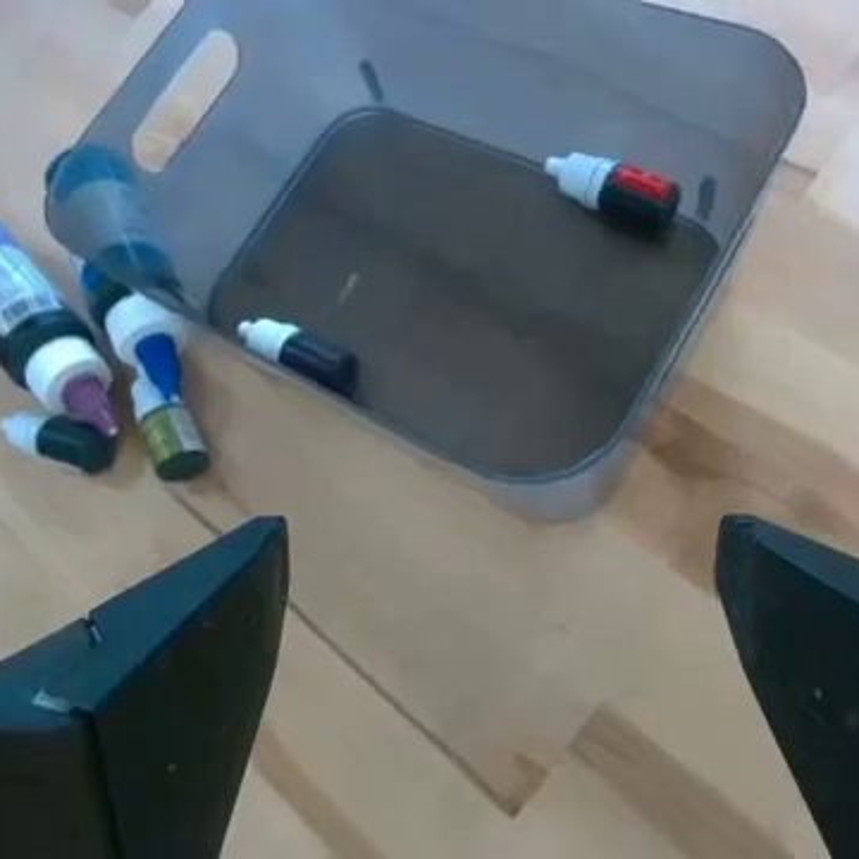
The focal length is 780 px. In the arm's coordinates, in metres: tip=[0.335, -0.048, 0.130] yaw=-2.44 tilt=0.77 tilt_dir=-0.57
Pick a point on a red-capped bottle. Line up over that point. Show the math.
Red-capped bottle: at (616, 184)
Going straight down, the gripper lands at: (609, 651)
Gap right in the image ≈ 0.014 m
Gap up in the image ≈ 0.152 m
Image right, in the arm's axes = (cos(yaw), sin(yaw)) = (cos(-2.44), sin(-2.44)) = (-0.764, -0.645)
Image up, in the arm's axes = (-sin(yaw), cos(yaw)) = (0.645, -0.764)
Move = gap right × image right + gap up × image up = 0.014 × (-0.764, -0.645) + 0.152 × (0.645, -0.764) = (0.087, -0.125) m
Goal = tip + move = (0.335, -0.048) + (0.087, -0.125) = (0.422, -0.173) m
Length of the move = √(0.087² + (-0.125)²) = 0.152 m
Already lined up (within 0.02 m)? 0.152 ≥ 0.02, so no
